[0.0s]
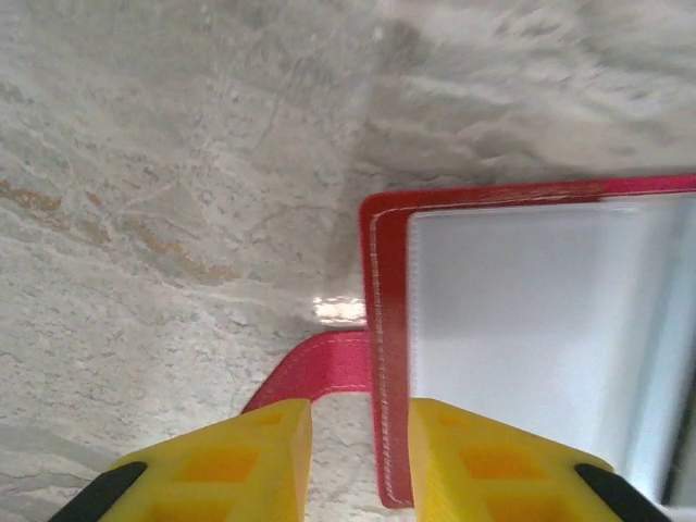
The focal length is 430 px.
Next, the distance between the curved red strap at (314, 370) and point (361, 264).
3.5 centimetres
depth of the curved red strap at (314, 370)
12.7 centimetres
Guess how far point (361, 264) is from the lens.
11.8 centimetres
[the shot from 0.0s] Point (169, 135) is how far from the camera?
11.0 centimetres
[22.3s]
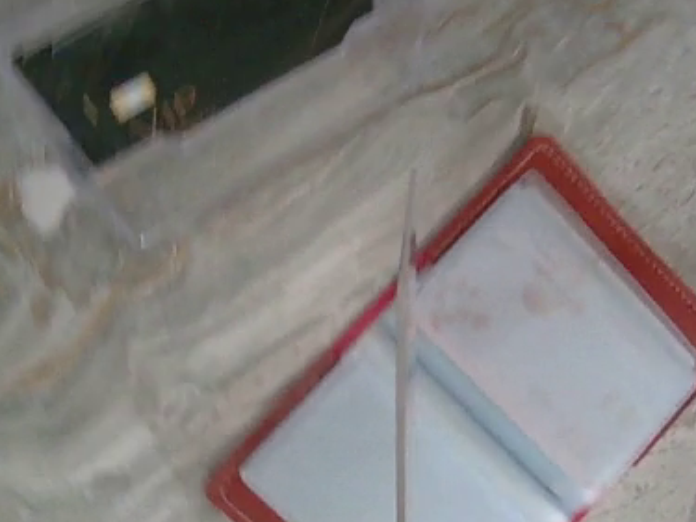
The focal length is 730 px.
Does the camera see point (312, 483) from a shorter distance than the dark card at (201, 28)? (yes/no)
No
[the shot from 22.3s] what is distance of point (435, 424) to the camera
22.7 centimetres
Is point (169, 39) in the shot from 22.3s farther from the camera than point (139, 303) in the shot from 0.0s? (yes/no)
Yes
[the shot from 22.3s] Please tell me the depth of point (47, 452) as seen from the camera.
21.6 centimetres
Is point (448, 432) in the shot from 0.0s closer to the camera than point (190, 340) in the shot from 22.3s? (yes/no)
Yes
